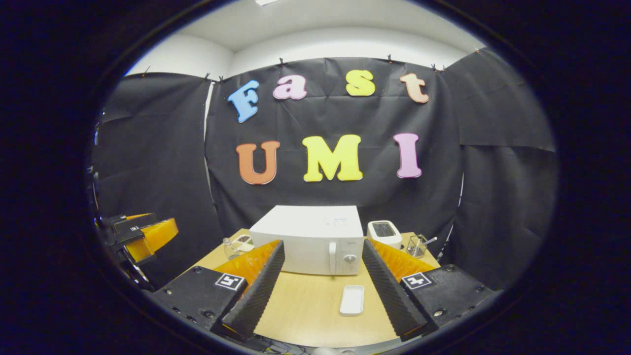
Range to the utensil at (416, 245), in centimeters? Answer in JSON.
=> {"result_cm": 58.0}
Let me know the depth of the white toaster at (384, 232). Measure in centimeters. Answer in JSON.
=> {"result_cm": 61.2}
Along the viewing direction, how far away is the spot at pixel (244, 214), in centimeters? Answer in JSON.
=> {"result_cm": 102.8}
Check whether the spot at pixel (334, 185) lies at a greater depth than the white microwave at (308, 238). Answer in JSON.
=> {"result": true}
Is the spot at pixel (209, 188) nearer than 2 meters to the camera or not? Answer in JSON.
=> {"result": true}
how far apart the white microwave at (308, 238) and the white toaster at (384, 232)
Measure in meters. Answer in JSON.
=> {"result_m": 0.346}
